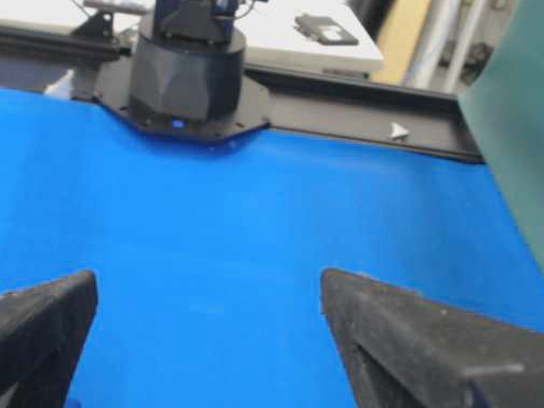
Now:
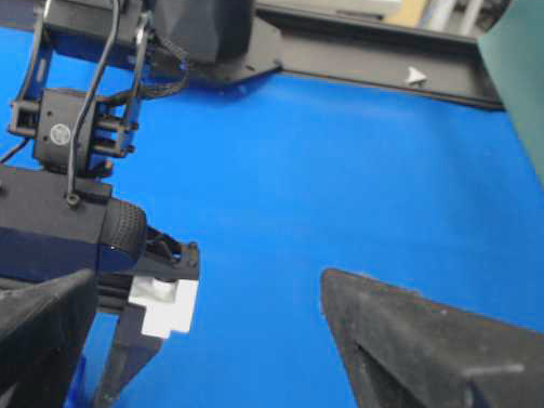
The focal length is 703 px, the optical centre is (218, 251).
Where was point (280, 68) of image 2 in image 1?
[268, 125]
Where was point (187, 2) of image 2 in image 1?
[178, 63]
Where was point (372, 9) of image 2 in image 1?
[356, 67]
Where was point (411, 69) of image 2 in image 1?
[394, 125]
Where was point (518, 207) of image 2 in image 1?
[500, 256]
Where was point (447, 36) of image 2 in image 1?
[429, 93]
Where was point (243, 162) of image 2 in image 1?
[234, 215]
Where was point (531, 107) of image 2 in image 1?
[510, 161]
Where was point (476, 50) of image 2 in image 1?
[456, 106]
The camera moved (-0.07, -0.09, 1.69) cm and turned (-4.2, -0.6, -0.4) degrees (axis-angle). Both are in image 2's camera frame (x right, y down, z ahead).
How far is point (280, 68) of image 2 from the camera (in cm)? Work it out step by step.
Same point in image 1: (268, 125)
Lens distortion: small
With the camera's turn undone = (268, 125) rotated by (4.2, 0.6, 0.4) degrees = (277, 71)
Disparity in x = 277 − 280 = -3 px, too small to triangulate
Depth by eye ≈ 72.9 cm
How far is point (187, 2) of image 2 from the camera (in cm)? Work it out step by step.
Same point in image 1: (178, 63)
Lens distortion: small
With the camera's turn undone = (178, 63) rotated by (4.2, 0.6, 0.4) degrees = (186, 6)
Disparity in y = 6 − 2 = 4 px, too small to triangulate
Depth by eye ≈ 67.2 cm
